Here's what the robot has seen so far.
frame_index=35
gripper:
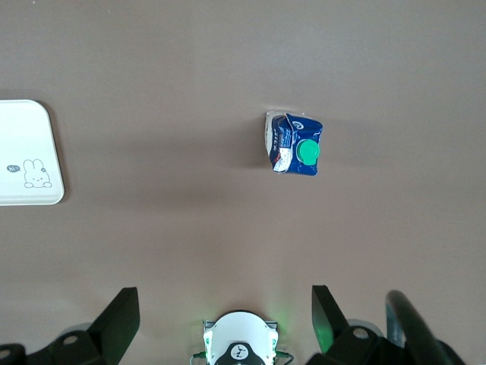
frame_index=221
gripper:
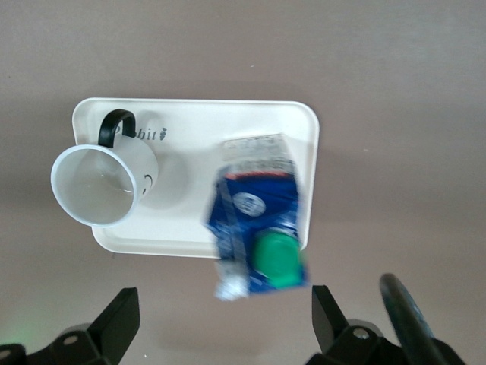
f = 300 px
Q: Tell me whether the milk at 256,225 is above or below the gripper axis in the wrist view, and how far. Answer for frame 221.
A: 1.9 cm up
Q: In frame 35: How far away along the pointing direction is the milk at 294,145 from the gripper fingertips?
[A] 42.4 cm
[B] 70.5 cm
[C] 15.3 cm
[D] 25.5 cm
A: D
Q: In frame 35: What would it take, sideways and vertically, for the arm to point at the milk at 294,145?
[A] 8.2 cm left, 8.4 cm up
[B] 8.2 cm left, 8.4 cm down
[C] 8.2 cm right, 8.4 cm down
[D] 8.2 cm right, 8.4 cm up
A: D
